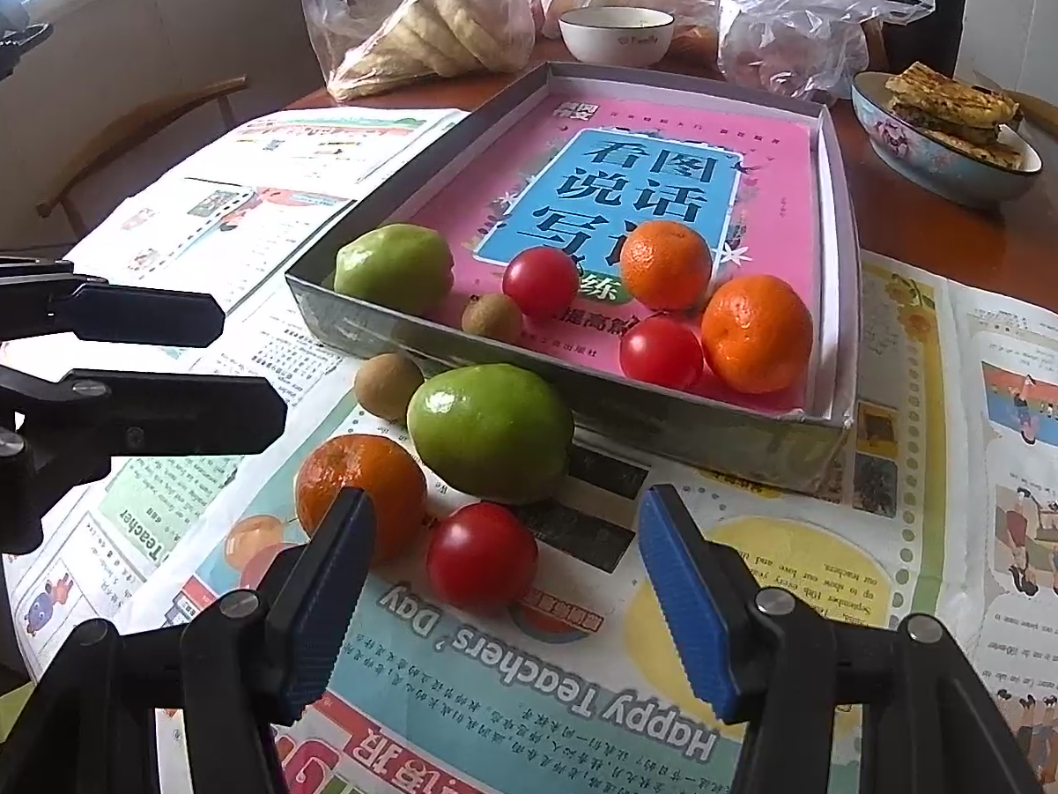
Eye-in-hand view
1. If a tool must reach the grey box lid from the side not facing the brown fruit at (388,383), is that right or left, from the camera's view? Answer in JSON.
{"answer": "right"}
2. If the wrist camera were rolled a half turn about its viewing axis before the shot, which side of the brown fruit at (388,383) would the grey box lid appear on, right or left? Answer in JSON.
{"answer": "left"}
3. With y pointing up, when moving the mouse from the grey box lid to the tomato at (482,556), is the vertical offset negative or positive? Answer in JSON.
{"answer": "negative"}
